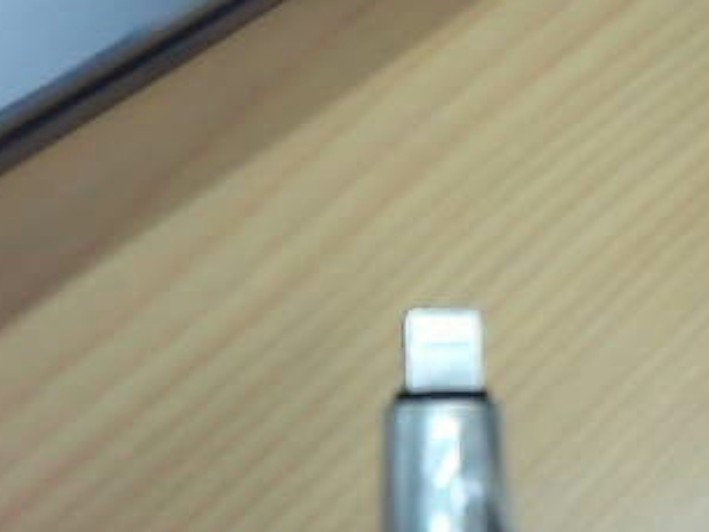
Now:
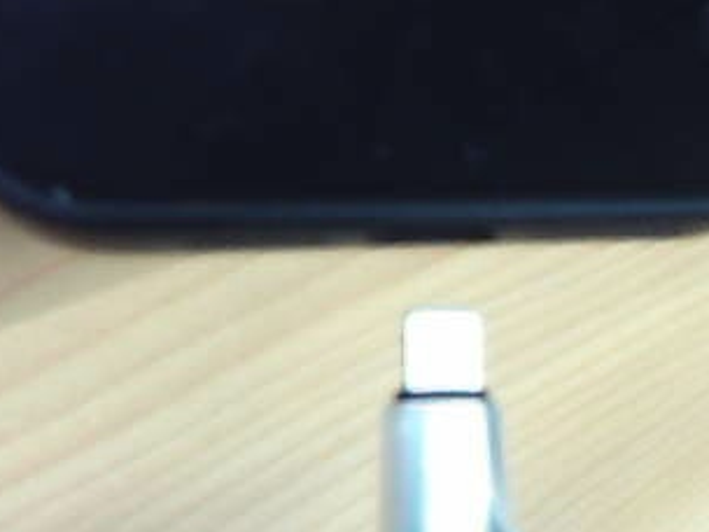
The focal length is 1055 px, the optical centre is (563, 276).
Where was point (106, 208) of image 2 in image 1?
moved
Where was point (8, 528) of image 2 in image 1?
[211, 403]
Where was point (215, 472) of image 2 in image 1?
[389, 315]
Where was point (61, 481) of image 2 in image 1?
[248, 352]
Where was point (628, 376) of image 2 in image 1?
out of view
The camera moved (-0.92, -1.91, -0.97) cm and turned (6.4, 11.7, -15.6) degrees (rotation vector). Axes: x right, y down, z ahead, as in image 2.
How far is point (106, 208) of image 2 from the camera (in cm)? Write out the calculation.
Same point in image 1: it moved, so can't triangulate
Depth by eye ~ 8.5 cm
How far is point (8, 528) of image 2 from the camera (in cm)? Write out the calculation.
Same point in image 1: (211, 403)
Lens distortion: small
Corrected for the turn = (211, 403) rotated by (-6.4, -11.7, 15.6) degrees = (-97, 399)
Disparity in y = 399 - 528 = -129 px
Pixels from centre = 399 - 276 = 123 px
Depth = (focal length * move down - pixels from centre * move ahead) / disparity = (1055 * (-1.91) - 123 * (-0.97)) / (-129) = (-2015.05 - (-119.31)) / (-129) = -1895.74 / (-129) = 14.7 cm
